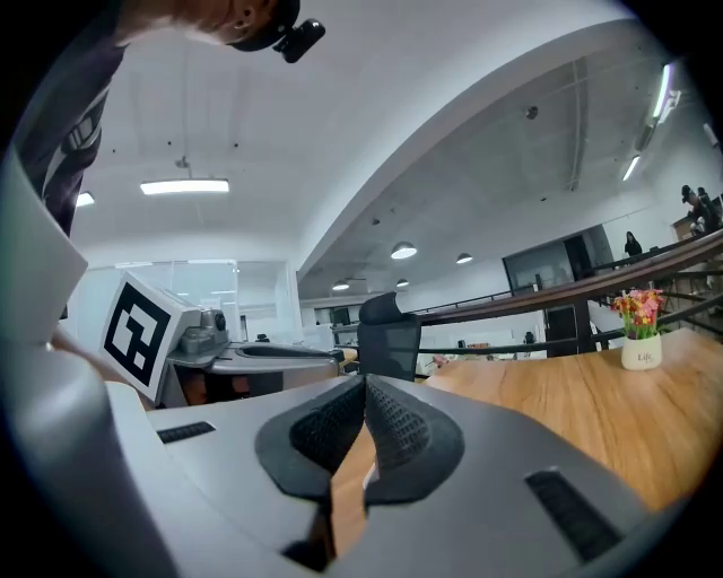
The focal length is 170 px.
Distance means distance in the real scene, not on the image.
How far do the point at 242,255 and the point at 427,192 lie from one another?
4.107m

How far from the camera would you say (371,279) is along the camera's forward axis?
637.1 centimetres

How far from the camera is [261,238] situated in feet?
10.008

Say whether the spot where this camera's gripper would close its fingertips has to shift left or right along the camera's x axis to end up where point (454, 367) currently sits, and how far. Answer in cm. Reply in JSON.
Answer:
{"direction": "right", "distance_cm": 40.2}

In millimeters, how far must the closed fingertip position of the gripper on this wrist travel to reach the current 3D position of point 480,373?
672

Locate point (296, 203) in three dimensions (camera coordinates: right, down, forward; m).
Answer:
(-1.456, -1.865, 3.336)

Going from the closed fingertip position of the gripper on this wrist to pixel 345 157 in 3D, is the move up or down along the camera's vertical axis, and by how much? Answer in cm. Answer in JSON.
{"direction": "up", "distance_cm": 162.0}

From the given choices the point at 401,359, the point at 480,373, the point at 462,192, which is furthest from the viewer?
the point at 462,192

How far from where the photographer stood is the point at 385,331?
3.408ft

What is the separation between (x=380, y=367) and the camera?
1031 mm

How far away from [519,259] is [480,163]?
391.8cm

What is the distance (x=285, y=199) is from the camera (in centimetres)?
312.2

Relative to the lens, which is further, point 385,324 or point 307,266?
point 307,266

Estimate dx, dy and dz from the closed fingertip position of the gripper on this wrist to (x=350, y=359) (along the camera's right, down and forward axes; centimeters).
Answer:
(-10.1, 53.0, 125.4)

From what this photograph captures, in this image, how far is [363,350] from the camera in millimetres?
1180

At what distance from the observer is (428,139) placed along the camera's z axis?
3.170ft

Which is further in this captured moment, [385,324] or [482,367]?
[385,324]

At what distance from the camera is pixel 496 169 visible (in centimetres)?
274.5

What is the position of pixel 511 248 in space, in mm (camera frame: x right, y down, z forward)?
(4892, -1357, 4562)

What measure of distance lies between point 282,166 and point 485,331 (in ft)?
25.946

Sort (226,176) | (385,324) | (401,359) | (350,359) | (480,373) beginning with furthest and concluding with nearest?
(226,176) > (350,359) > (385,324) > (401,359) > (480,373)

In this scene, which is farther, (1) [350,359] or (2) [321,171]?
(2) [321,171]

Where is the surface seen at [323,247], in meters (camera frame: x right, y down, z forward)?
(-0.615, -0.643, 2.538)

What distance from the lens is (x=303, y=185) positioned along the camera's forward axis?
293.5 centimetres

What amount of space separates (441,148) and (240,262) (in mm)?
4165

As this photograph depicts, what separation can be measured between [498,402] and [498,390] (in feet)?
0.223

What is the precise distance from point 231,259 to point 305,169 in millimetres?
2133
